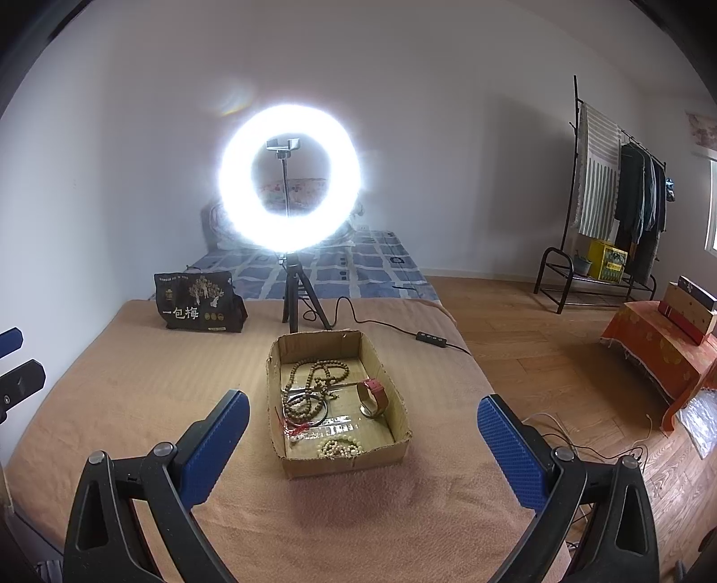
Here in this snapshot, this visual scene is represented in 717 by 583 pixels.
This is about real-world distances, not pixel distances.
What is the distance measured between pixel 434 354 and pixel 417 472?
28.9 centimetres

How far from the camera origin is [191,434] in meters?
0.074

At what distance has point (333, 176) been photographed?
0.434 meters

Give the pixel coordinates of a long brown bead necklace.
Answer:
[313,381]

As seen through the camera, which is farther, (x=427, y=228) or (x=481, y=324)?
(x=427, y=228)

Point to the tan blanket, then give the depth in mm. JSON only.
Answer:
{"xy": [156, 381], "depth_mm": 425}

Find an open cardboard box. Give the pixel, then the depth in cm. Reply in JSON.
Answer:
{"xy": [343, 411], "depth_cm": 41.2}

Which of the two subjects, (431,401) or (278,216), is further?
(278,216)

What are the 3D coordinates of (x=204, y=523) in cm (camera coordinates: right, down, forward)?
(-19.2, 26.0, 22.0)

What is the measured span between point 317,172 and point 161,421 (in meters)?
1.548

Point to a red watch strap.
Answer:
(374, 397)

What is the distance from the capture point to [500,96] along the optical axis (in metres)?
1.290

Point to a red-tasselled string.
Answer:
(297, 428)

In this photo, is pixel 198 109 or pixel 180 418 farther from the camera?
pixel 198 109

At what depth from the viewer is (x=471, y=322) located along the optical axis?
1367 millimetres

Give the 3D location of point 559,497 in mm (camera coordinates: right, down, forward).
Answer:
(52, 49, 45)

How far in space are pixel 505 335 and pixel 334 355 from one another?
3.538 ft

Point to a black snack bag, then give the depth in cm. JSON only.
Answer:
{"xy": [196, 305], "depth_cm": 57.2}

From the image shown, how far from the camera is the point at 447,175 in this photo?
62.72 inches

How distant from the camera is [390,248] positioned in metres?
1.376

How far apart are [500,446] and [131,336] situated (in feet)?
2.620

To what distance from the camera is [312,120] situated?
38.6 centimetres

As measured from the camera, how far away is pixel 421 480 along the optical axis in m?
0.308
